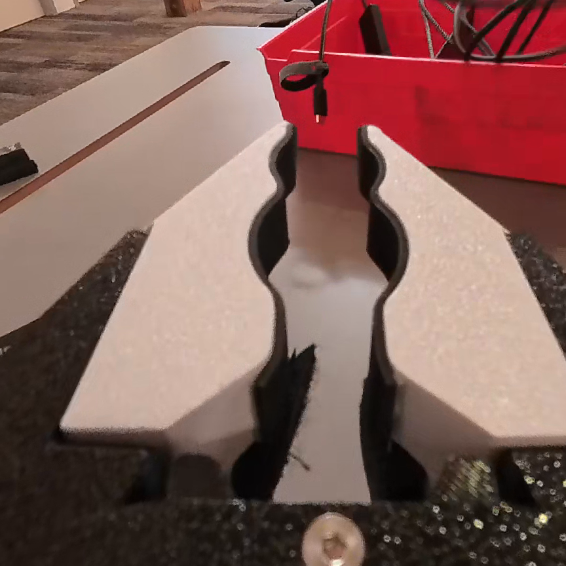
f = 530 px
From the lens, pixel 558,389 is about 7.0 cm away.
In this image, pixel 547,12 is behind pixel 435,509 by roughly 38.2 cm.
The camera is separated from pixel 197,238 by 9.5 cm.
In camera coordinates, pixel 133,242 has a depth of 9.5 cm.
The depth of pixel 224,440 is 7.5 cm.
Measured point to point, pixel 289,522 and pixel 224,440 are 2.0 cm apart.
Pixel 289,522 appears at a camera distance of 5.7 cm.
